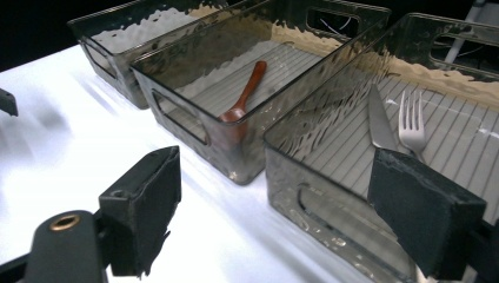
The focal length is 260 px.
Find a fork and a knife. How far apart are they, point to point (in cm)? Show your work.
Fork: at (411, 124), depth ~ 26.6 cm
Knife: at (380, 129), depth ~ 26.4 cm
Offset in the image plane ~ 3.4 cm
Depth offset = 26.6 - 26.4 = 0.2 cm
Total distance = sqrt(offset in the image plane**2 + depth offset**2) = sqrt(3.4**2 + 0.2**2) = 3.4 cm
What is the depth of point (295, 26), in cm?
39.4
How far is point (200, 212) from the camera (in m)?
0.217
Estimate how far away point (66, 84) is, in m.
0.393
